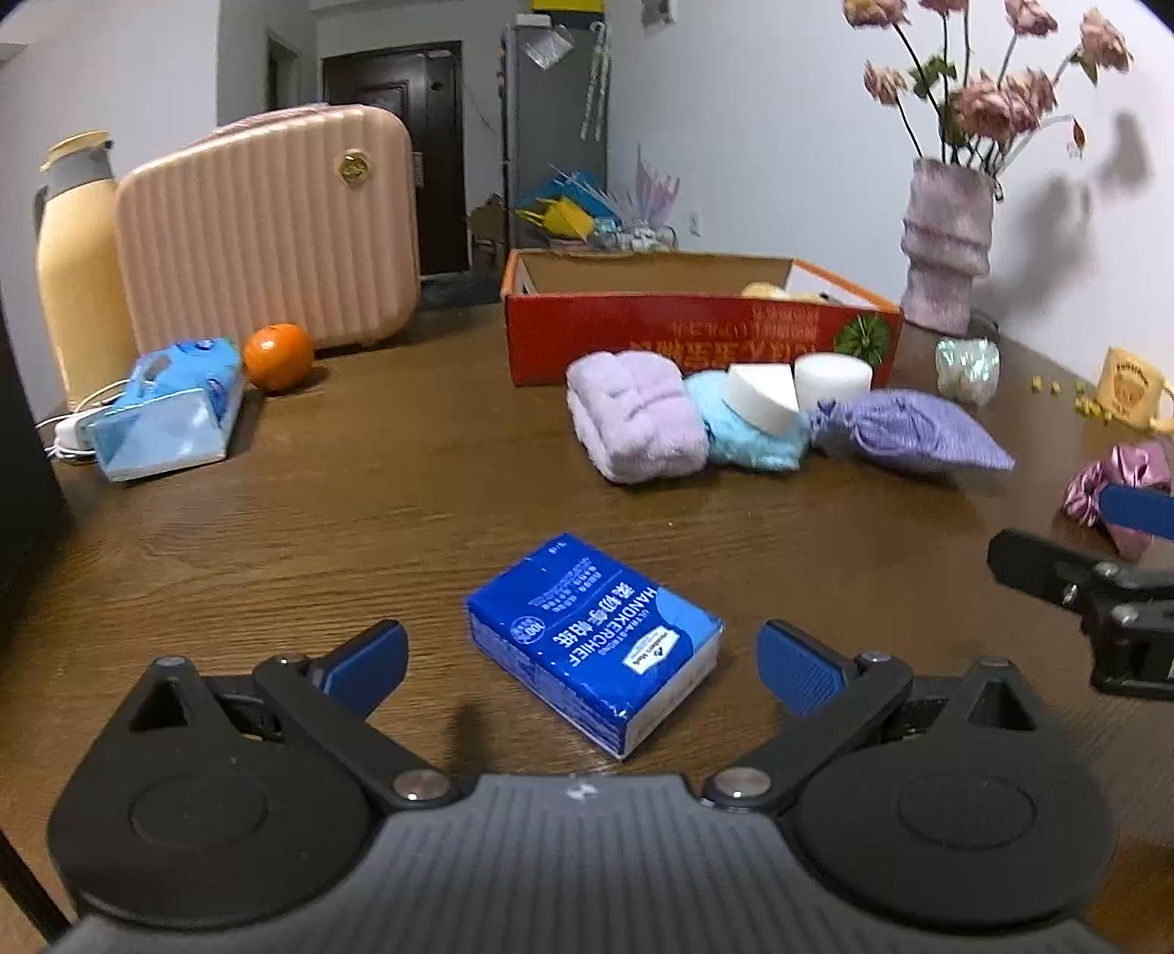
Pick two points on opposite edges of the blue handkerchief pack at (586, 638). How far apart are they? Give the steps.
True size ≈ 5.6 cm
Opposite edges: (538, 697), (641, 573)
Size in the image = √((641 − 538)² + (697 − 573)²) = 161 px
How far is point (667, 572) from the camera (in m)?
0.234
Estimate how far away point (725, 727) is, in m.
0.167
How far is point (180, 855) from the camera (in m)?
0.036
